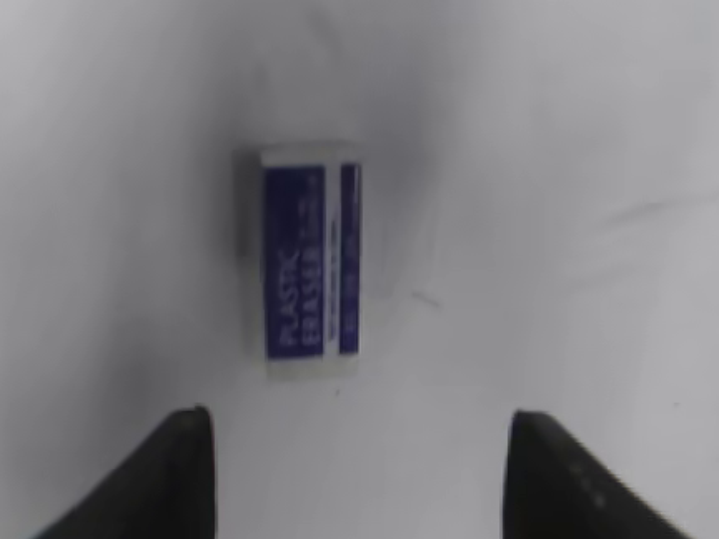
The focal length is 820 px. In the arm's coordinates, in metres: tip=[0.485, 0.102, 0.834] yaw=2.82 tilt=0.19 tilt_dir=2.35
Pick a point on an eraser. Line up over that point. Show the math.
Eraser: at (305, 255)
Where the gripper would land: (312, 299)
Gap right in the picture: about -0.001 m
Gap up in the picture: about 0.010 m
Picture right, in the arm's axes = (cos(yaw), sin(yaw)) = (cos(2.82), sin(2.82)) = (-0.949, 0.316)
Picture up, in the arm's axes = (-sin(yaw), cos(yaw)) = (-0.316, -0.949)
Move = gap right * picture right + gap up * picture up = -0.001 * (-0.949, 0.316) + 0.010 * (-0.316, -0.949) = (-0.002, -0.010) m
Goal = tip + move = (0.485, 0.102) + (-0.002, -0.010) = (0.483, 0.092) m
Distance to move = sqrt((-0.002)^2 + (-0.010)^2) = 0.010 m
Lined up already (within 0.02 m)? 0.010 < 0.02, so yes
